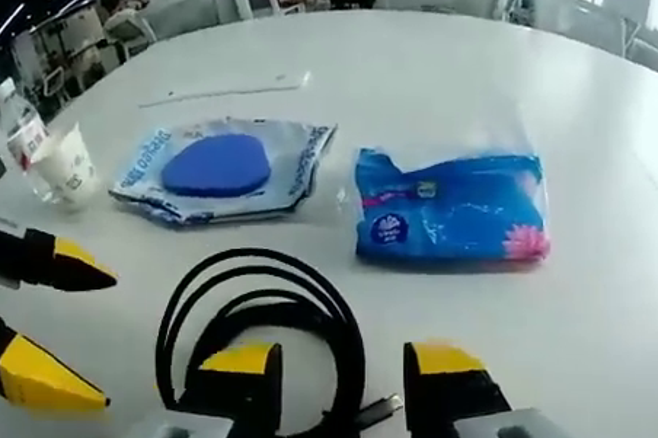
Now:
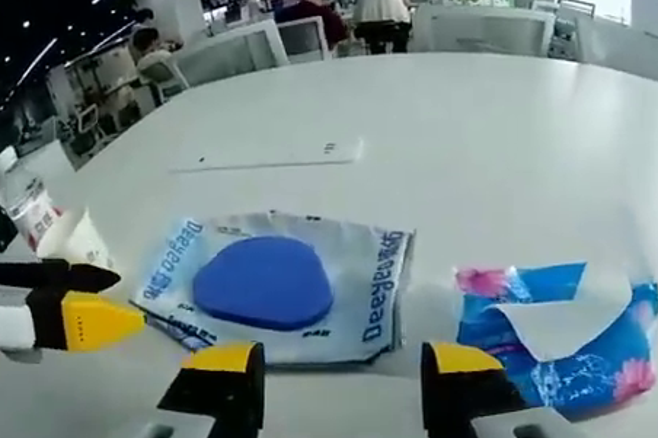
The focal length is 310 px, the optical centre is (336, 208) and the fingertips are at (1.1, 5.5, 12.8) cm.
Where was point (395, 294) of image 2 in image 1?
[314, 160]
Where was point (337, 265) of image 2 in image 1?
[276, 150]
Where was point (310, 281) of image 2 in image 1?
[254, 161]
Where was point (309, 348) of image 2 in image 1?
[247, 204]
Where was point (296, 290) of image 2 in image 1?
[241, 167]
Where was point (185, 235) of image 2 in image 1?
[157, 141]
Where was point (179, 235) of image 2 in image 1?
[152, 141]
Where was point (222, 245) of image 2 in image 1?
[185, 144]
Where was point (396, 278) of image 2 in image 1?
[317, 151]
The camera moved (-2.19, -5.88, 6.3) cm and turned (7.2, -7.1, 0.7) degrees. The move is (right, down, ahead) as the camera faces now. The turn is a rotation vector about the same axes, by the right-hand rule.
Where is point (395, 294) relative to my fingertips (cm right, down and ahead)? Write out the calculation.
In image 1: (314, 160)
Lens distortion: small
Without the rotation = (314, 160) rotated by (-7.2, 7.1, -0.7) degrees = (352, 199)
Disparity in y = 199 - 294 = -95 px
Pixels from centre = 199 - 208 = -9 px
Depth = (focal length · move down - pixels from centre · move ahead) / disparity = (310 · (-5.88) - (-9) · 6.3) / (-95) = (-1822.8 - (-56.7)) / (-95) = -1766.1 / (-95) = 18.6 cm
Right of the camera ≈ 3.7 cm
Down from the camera ≈ 5.4 cm
From the fingertips = (right, down, depth) - fingertips = (3.7, 5.4, 18.6) - (1.1, 5.5, 12.8) = (2.6, -0.1, 5.8) cm
Between the fingers? no
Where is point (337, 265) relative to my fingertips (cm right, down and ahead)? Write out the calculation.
In image 1: (276, 150)
Lens distortion: small
Without the rotation = (276, 150) rotated by (-7.2, 7.1, -0.7) degrees = (315, 191)
Disparity in y = 191 - 265 = -74 px
Pixels from centre = 191 - 208 = -17 px
Depth = (focal length · move down - pixels from centre · move ahead) / disparity = (310 · (-5.88) - (-17) · 6.3) / (-74) = (-1822.8 - (-107.1)) / (-74) = -1715.7 / (-74) = 23.2 cm
Right of the camera = (x - centre x) · depth / focal length = (337 - 336) · 23.2 / 310 = 0.1 cm
Down from the camera = (y - centre y) · depth / focal length = (265 - 208) · 23.2 / 310 = 4.3 cm
From the fingertips = (right, down, depth) - fingertips = (0.1, 4.3, 23.2) - (1.1, 5.5, 12.8) = (-1.0, -1.2, 10.4) cm
Between the fingers? no
